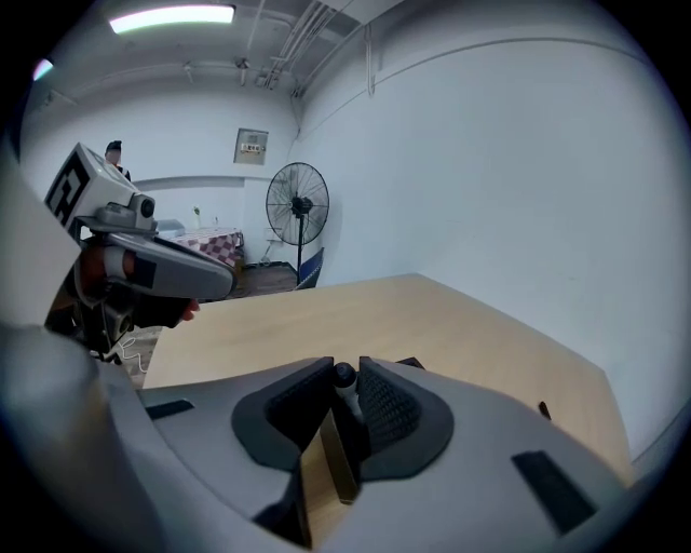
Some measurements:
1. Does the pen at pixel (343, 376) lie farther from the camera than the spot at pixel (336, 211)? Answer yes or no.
No
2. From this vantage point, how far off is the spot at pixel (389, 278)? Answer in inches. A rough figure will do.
27 in
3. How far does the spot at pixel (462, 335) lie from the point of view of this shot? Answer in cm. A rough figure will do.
36 cm
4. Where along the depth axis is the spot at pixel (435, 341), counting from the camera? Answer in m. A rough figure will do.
0.33 m
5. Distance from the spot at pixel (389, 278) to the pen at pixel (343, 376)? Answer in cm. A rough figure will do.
63 cm
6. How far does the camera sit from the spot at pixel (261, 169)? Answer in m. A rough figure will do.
2.05 m
